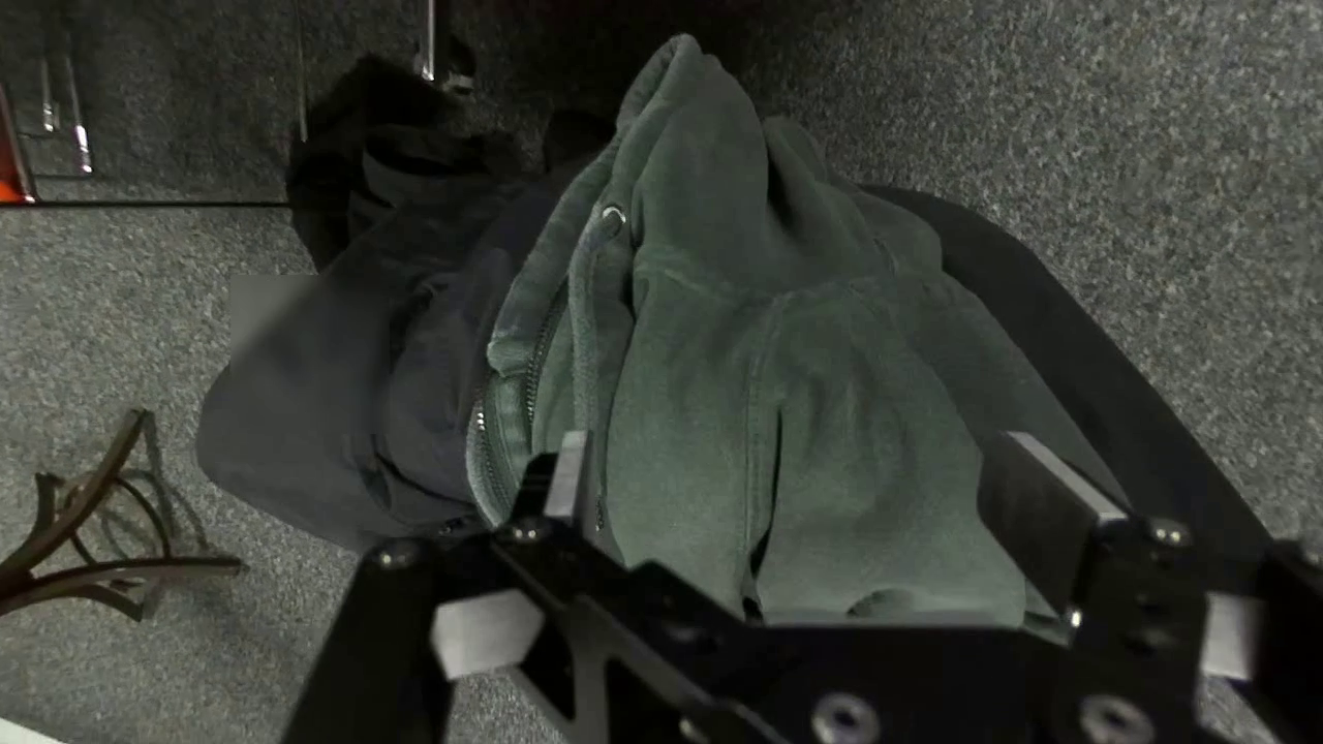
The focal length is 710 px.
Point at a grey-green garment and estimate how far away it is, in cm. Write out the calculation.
Pixel: (769, 354)
Edges: (539, 242), (1025, 592)
Span in pixels = √((1025 - 539)² + (592 - 242)²) = 599 px
Real span ≈ 23.8 cm
Depth = focal length · real span / span in pixels = 710 · 23.8 / 599 = 28.2 cm
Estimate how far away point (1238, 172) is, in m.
0.830
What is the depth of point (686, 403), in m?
0.262
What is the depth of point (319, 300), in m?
0.346
